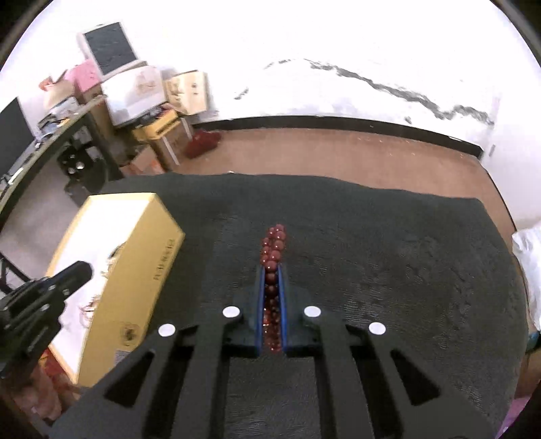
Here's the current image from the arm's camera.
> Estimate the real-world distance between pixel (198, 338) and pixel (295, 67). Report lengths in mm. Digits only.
1466
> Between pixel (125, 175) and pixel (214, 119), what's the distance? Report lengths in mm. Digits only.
869
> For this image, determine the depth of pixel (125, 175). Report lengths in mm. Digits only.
1009
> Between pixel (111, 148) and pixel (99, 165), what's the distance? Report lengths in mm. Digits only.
309
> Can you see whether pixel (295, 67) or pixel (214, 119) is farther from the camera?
pixel (214, 119)
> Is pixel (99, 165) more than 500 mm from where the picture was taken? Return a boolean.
True
